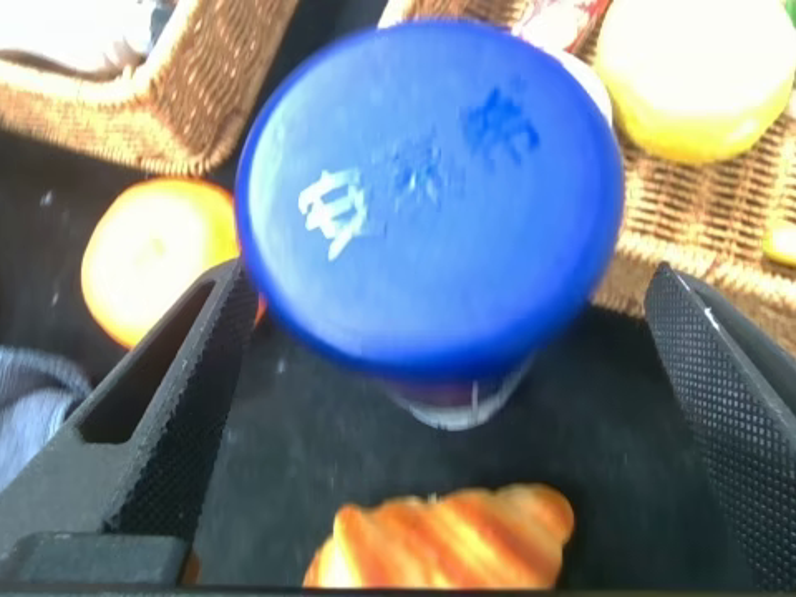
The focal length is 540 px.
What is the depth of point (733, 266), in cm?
16.4
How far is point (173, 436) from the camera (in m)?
0.084
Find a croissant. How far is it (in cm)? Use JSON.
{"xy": [448, 539], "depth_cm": 18.8}
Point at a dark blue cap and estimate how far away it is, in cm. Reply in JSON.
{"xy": [431, 189], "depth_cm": 8.8}
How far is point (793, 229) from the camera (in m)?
0.210
